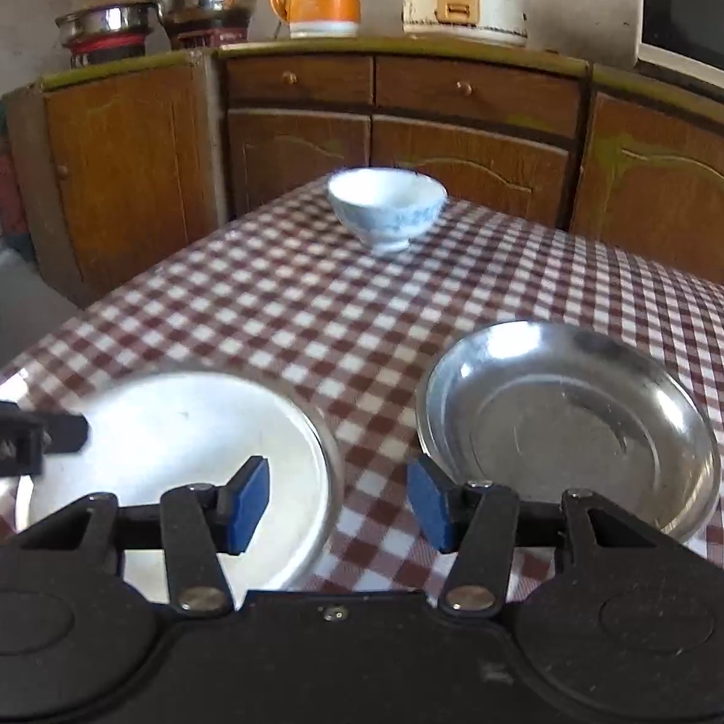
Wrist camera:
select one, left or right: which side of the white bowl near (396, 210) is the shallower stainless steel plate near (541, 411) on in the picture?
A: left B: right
B
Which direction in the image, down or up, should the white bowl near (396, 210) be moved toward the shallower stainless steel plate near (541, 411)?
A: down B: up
A
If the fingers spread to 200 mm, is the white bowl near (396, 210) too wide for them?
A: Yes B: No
B
